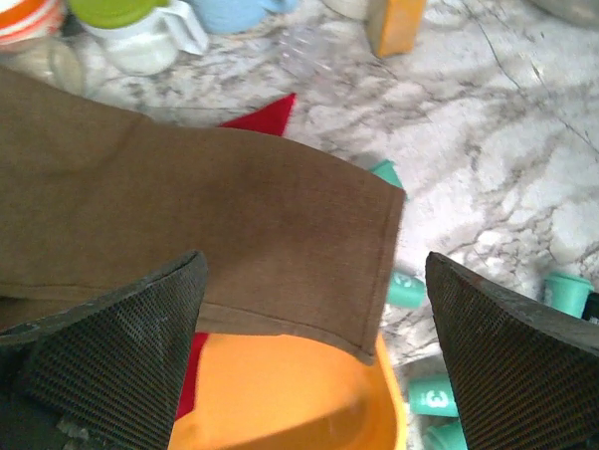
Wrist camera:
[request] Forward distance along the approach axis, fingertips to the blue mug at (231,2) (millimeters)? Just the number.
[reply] 324
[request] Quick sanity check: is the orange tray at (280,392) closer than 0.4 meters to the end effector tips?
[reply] yes
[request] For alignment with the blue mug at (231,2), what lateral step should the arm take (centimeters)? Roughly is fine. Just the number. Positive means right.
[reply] -8
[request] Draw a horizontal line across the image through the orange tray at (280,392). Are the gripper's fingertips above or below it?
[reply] above
